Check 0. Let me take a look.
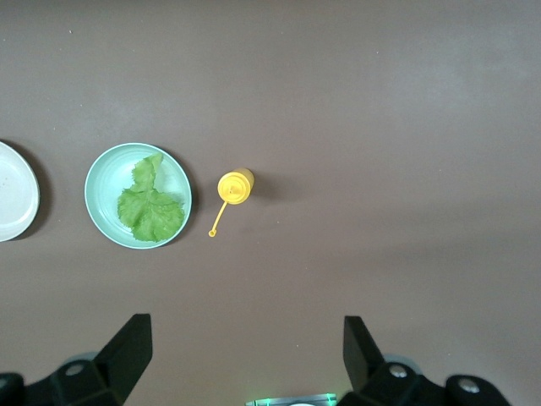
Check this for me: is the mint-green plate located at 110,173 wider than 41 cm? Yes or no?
No
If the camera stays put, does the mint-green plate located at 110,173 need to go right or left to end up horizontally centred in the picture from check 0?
Right
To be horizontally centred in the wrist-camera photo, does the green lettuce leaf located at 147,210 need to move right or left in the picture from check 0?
Right
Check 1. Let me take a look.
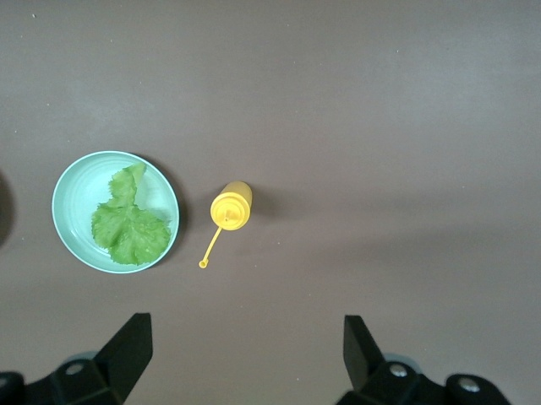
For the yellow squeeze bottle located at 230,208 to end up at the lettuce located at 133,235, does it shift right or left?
Left
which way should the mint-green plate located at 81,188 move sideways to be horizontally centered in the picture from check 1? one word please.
Right
